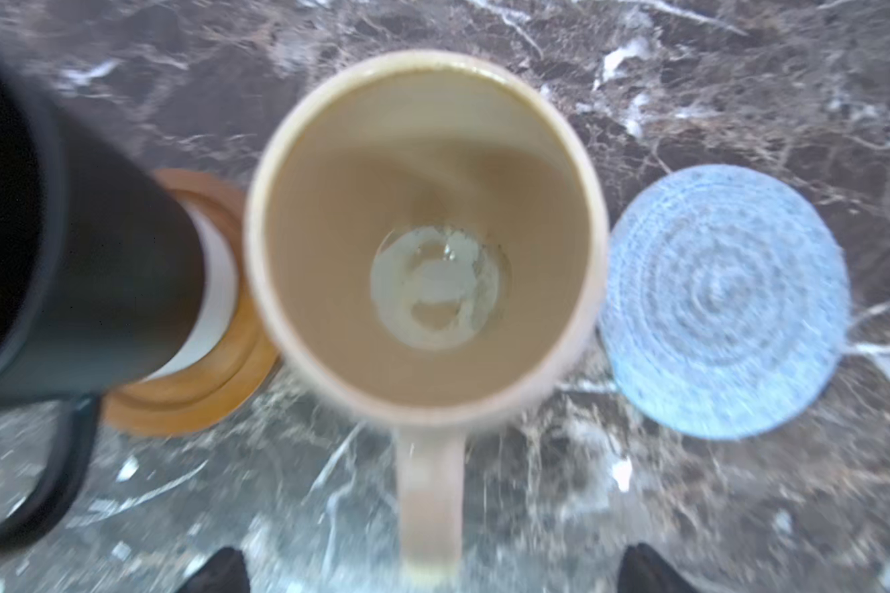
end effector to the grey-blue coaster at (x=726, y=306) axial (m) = 0.109
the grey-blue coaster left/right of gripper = right
